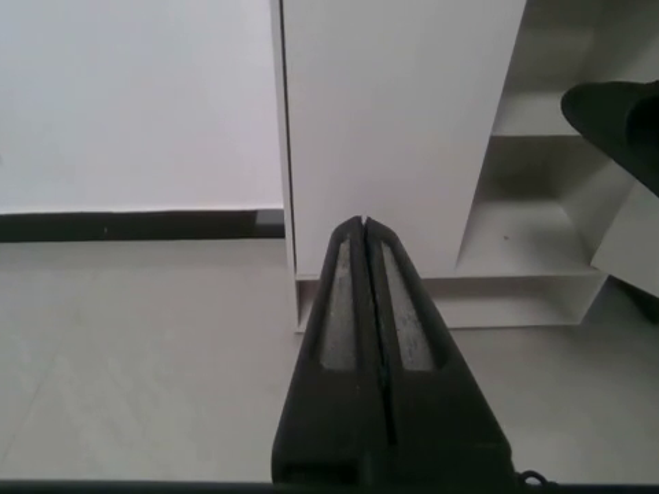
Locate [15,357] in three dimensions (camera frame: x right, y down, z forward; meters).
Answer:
(-0.469, 0.165, 0.658)

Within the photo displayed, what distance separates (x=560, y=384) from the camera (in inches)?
25.69

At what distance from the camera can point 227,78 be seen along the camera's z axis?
2.215 ft

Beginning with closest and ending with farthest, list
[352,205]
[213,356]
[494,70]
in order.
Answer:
[494,70] → [352,205] → [213,356]

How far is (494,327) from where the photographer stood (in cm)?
72.7

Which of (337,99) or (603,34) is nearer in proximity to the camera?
(337,99)

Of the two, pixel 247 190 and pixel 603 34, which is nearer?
pixel 603 34

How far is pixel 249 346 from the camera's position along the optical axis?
2.238 feet

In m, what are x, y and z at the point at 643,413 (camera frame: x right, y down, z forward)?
(0.439, 0.234, 0.623)

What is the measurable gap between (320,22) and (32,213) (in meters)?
0.661

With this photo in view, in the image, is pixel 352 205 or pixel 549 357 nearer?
pixel 352 205

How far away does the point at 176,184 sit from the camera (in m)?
0.779

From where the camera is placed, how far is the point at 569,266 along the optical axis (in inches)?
24.81

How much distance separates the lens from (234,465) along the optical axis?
55.8 cm

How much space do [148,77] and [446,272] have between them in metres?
0.522

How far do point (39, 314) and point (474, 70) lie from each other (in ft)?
2.377

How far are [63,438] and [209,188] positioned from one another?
1.425 ft

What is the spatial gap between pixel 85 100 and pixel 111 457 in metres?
0.516

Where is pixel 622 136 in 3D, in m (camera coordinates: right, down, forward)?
(0.207, -0.078, 0.317)

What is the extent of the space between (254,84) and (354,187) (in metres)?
0.276

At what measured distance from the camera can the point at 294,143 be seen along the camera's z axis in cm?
48.3

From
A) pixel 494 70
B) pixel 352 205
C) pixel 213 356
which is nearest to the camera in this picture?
pixel 494 70

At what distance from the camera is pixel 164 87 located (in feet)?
2.223
